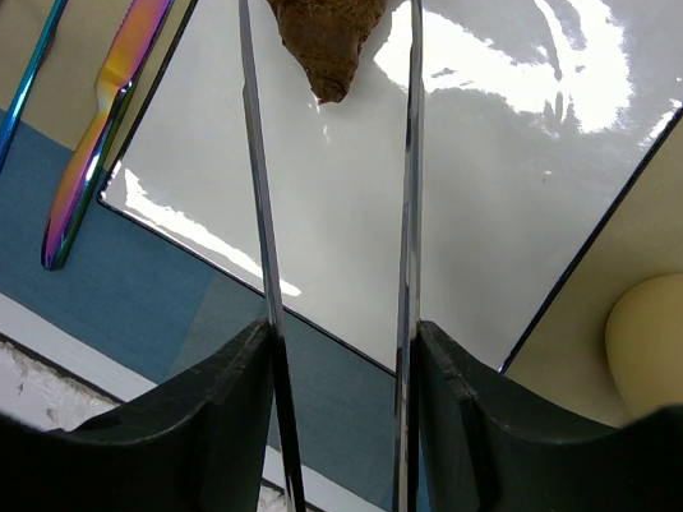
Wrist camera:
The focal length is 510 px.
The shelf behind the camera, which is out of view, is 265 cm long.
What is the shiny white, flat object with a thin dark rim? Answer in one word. Plate
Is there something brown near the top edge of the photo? Yes, there is.
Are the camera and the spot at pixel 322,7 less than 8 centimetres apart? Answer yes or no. No.
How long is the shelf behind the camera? The shelf behind the camera is 265 cm long.
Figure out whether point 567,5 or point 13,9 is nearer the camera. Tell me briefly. It looks like point 567,5 is nearer.
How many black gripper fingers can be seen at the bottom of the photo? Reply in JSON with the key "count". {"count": 2}
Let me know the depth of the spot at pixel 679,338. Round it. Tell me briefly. Somewhere near 18 centimetres.
